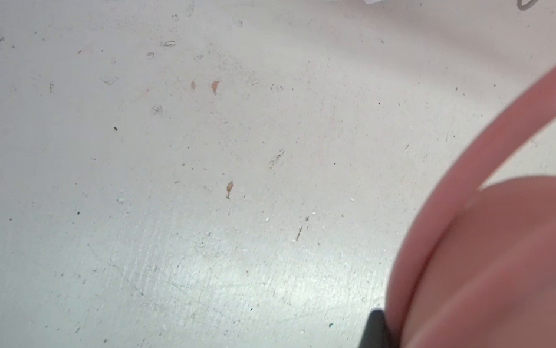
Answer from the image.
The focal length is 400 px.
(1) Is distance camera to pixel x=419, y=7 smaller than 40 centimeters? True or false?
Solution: True.
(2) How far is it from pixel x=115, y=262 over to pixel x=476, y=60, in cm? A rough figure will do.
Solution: Approximately 28 centimeters.
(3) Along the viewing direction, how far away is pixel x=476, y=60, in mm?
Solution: Approximately 279 millimeters.
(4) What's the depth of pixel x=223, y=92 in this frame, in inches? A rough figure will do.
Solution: Approximately 11 inches.
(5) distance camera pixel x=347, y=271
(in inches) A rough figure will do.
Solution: Approximately 12 inches.
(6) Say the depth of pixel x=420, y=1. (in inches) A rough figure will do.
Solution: Approximately 10 inches.
